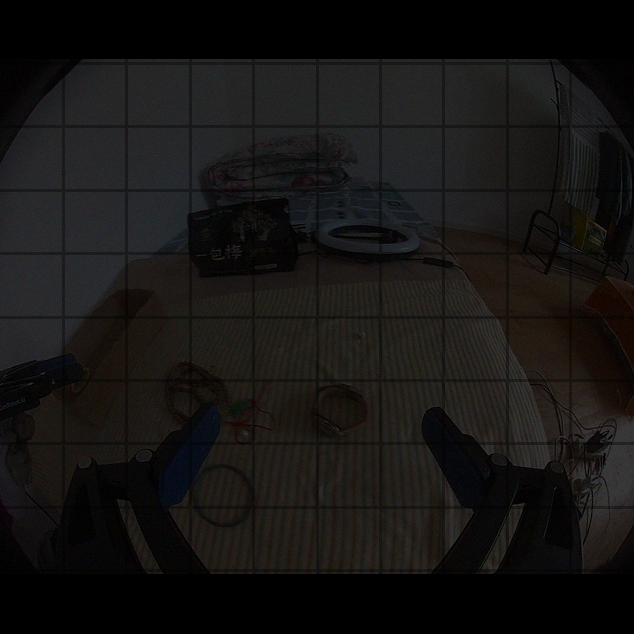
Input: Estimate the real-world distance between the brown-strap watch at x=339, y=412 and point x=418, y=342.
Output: I'd say 0.150 metres.
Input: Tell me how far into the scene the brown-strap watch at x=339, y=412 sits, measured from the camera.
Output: I'd estimate 0.260 metres.
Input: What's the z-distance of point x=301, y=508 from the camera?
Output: It's roughly 0.187 metres from the lens.
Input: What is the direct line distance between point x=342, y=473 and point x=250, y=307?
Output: Close to 0.300 metres.
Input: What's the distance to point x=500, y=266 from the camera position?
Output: The depth is 1.129 metres.
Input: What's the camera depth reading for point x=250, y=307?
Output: 0.403 metres or so.
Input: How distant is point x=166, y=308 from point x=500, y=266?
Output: approx 1.617 metres
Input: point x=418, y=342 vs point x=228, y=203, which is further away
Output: Farther: point x=228, y=203
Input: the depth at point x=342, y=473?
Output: Around 0.209 metres.
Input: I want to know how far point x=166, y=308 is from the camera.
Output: 0.428 metres from the camera.
